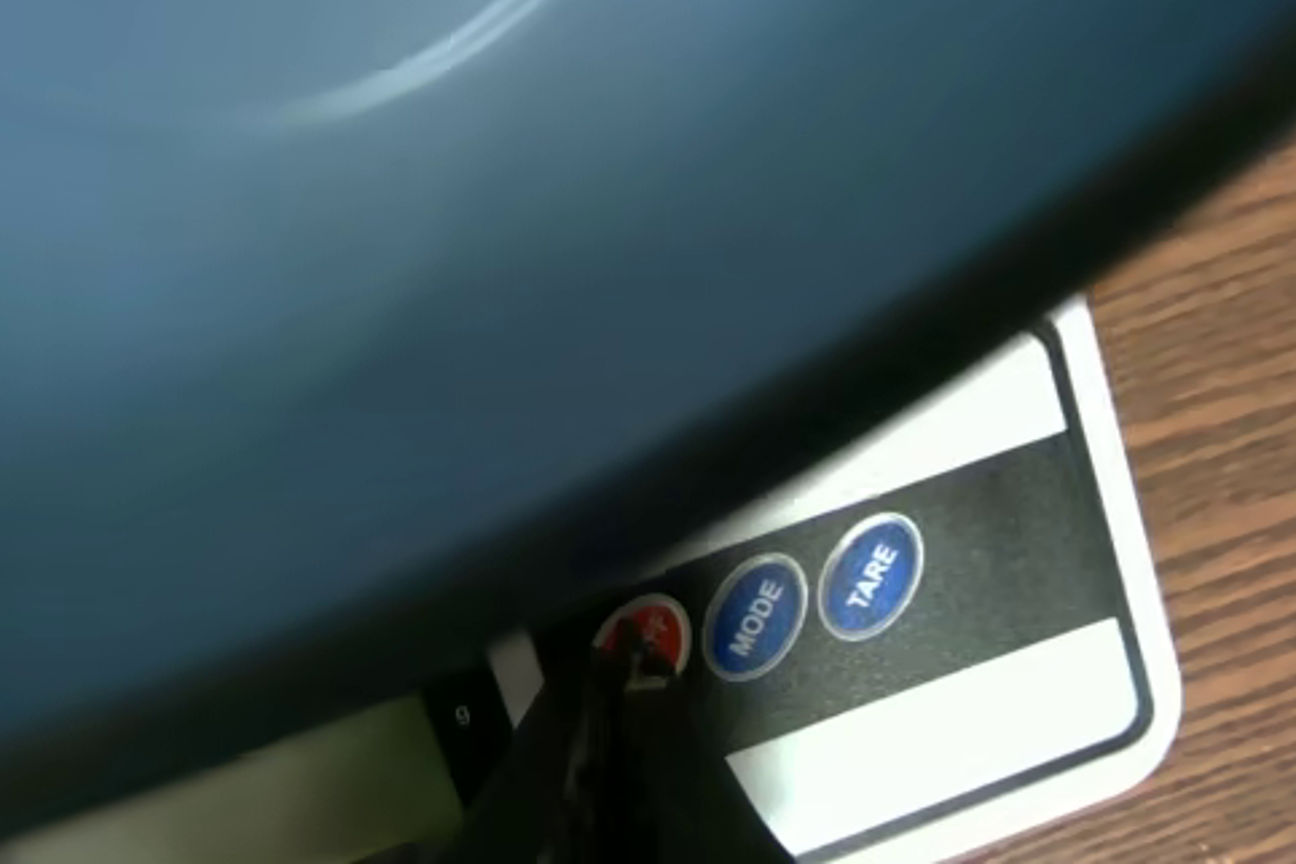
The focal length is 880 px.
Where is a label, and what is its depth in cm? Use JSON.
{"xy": [870, 578], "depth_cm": 10.2}
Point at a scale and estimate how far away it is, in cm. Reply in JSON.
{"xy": [910, 631], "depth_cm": 10.3}
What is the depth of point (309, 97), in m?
0.108
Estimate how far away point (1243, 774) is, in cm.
12.1
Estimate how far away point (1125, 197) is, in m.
0.122
